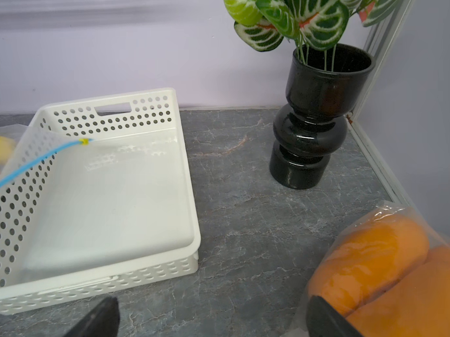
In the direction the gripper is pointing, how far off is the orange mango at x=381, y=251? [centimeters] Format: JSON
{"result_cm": 10.9}

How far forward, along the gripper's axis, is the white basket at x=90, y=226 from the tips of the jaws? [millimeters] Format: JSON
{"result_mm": 208}

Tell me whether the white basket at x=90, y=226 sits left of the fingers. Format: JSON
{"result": true}

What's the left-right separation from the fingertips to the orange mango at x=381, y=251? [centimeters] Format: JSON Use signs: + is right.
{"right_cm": 17.1}

